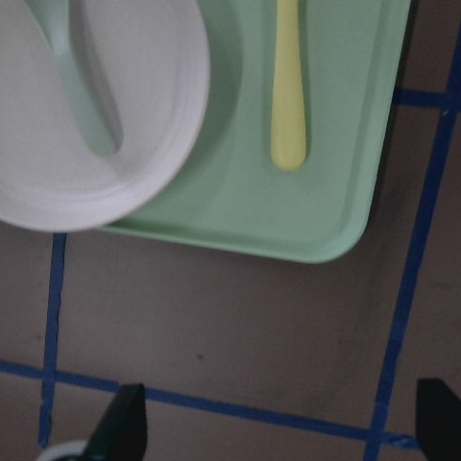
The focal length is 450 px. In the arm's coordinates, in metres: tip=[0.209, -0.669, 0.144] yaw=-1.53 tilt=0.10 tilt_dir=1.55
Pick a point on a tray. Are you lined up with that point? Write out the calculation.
Tray: at (229, 201)
Going straight down, the gripper lands at: (284, 294)
Offset right in the image: about -0.036 m
Offset up in the image: about 0.065 m
Image right, in the arm's axes = (cos(yaw), sin(yaw)) = (cos(-1.53), sin(-1.53)) = (0.041, -0.999)
Image up, in the arm's axes = (-sin(yaw), cos(yaw)) = (0.999, 0.041)
Move = offset right * image right + offset up * image up = -0.036 * (0.041, -0.999) + 0.065 * (0.999, 0.041) = (0.063, 0.039) m
Goal = tip + move = (0.209, -0.669) + (0.063, 0.039) = (0.272, -0.630) m
Distance to move = sqrt(0.063^2 + 0.039^2) = 0.074 m
Lined up (within 0.02 m)? 0.074 >= 0.02, so no
